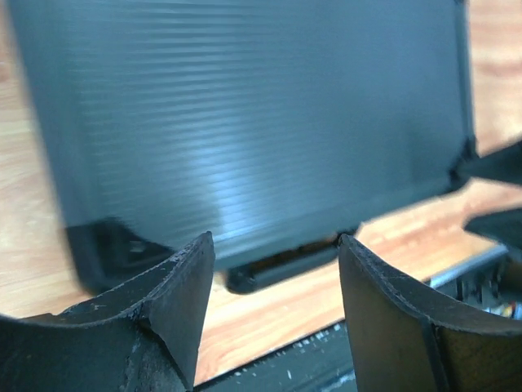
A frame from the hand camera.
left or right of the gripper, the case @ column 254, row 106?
left

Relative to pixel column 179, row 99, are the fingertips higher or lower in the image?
lower

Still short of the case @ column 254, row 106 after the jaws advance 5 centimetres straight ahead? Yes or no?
yes

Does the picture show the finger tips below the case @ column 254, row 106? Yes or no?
yes

